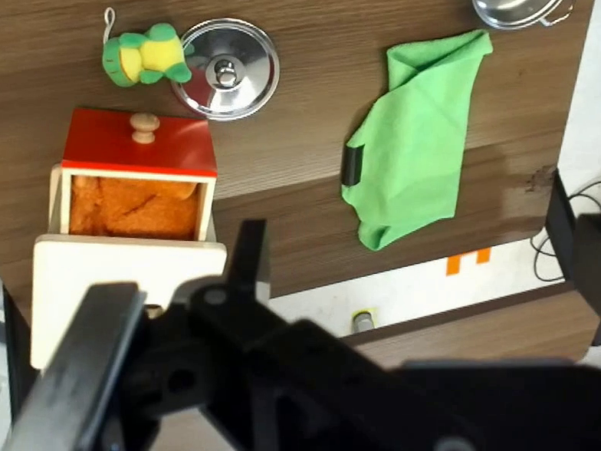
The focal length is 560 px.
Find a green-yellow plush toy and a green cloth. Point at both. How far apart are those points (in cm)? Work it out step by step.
Green-yellow plush toy: pixel (142, 57), depth ≈ 43.8 cm
Green cloth: pixel (401, 196), depth ≈ 57.7 cm
Offset across the image ≈ 24.7 cm
Depth offset = 57.7 - 43.8 = 13.9 cm
Straight-line distance = √(offset across the image² + depth offset²) = √(24.7² + 13.9²) = 28.3 cm
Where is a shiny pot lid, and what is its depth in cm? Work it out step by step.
Location: (231, 54)
Edge pixels: (217, 119), (238, 20)
Size in the image = √((238 - 217)² + (119 - 20)²) = 101 px
True size ≈ 9.3 cm
Depth = focal length · true size / size in the image = 560 · 9.3 / 101 = 51.6 cm
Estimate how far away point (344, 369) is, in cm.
8.6
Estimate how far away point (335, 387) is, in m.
0.082
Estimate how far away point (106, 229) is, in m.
0.455
